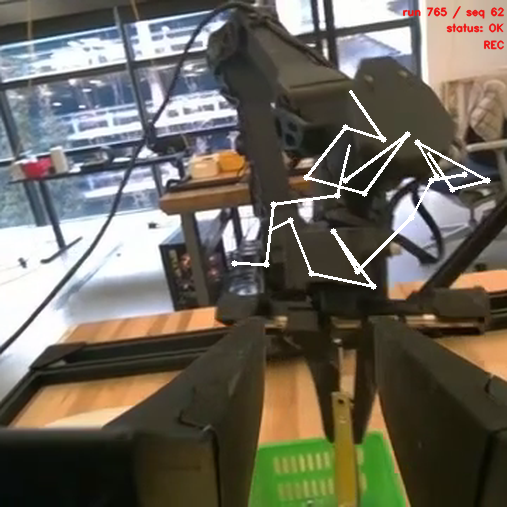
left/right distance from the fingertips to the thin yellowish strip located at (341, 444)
1.0 in to the right
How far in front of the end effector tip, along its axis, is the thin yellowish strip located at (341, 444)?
5.3 in
